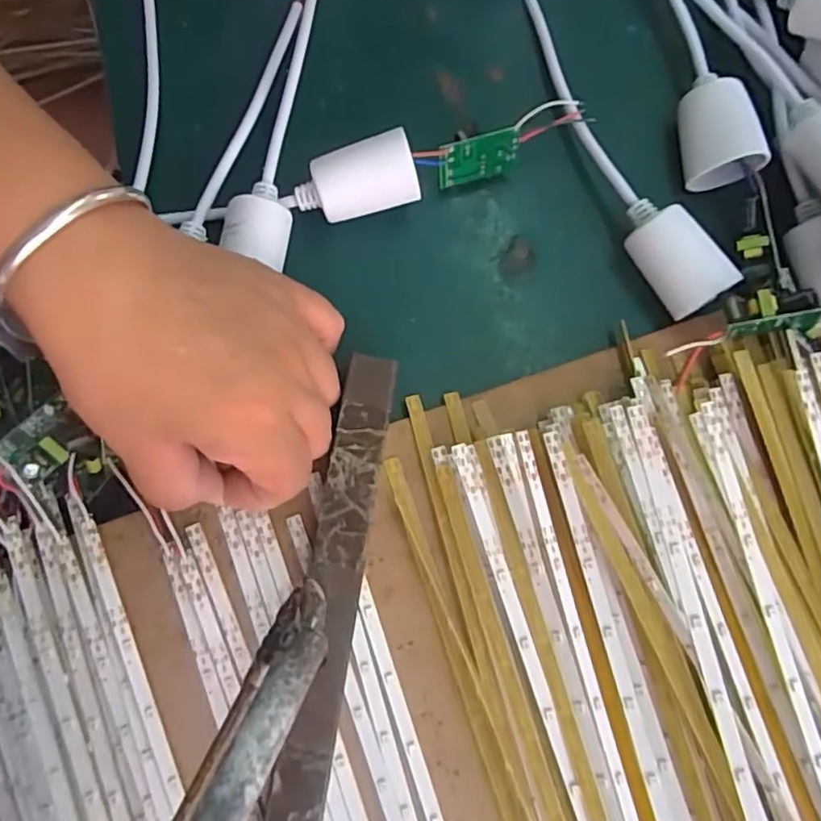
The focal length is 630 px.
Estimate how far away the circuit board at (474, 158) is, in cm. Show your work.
Edges: (438, 167), (518, 148)
Physical size ≈ 3.8 cm
Apparent size = √((518 − 438)² + (167 − 148)²) = 82 px
Distance from the camera = focal length × physical size ÷ apparent size = 630 × 3.8 ÷ 82 = 29.2 cm
